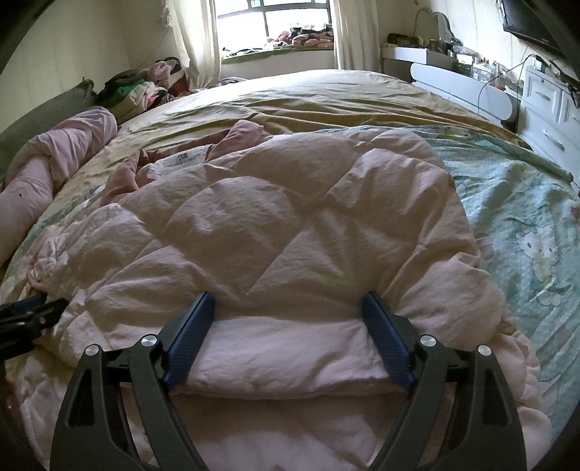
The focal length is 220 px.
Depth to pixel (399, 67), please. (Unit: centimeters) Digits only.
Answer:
162.8
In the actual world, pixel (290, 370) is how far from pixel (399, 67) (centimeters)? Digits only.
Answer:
270.3
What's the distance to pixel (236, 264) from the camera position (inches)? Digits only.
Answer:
4.4
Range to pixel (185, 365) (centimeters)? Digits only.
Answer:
6.9
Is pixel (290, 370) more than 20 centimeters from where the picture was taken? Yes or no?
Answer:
no
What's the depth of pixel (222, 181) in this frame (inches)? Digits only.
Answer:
5.7
